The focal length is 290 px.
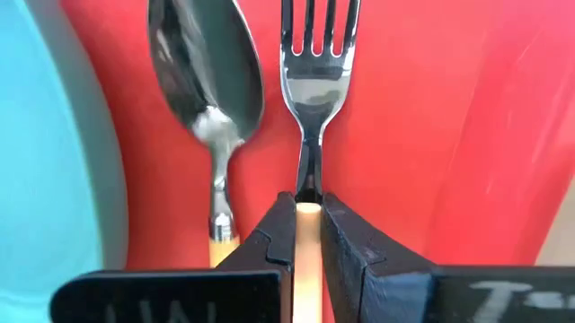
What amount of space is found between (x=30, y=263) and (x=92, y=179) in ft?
0.40

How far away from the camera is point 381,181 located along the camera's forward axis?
0.336ft

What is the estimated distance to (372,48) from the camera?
0.09 m

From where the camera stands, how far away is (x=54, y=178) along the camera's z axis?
0.14 meters

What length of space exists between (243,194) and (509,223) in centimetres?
9.2

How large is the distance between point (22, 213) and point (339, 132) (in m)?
0.17

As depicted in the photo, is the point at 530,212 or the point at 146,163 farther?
the point at 146,163

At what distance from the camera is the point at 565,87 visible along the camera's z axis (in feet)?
0.27

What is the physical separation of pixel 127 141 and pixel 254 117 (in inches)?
2.29

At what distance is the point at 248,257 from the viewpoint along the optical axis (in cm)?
6.2

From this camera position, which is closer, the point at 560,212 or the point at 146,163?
the point at 560,212

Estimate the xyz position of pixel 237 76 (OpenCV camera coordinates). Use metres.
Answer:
(-0.015, -0.026, 0.090)

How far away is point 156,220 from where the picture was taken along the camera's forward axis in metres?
0.12

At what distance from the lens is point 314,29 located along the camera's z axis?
0.09 m

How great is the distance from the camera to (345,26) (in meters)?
0.09

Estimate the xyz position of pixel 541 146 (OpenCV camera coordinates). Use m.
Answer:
(0.078, -0.004, 0.088)

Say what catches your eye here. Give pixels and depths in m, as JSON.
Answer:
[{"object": "silver oval-bowled spoon", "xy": [208, 81], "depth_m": 0.089}, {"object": "silver-tined fork", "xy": [313, 85], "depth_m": 0.092}]
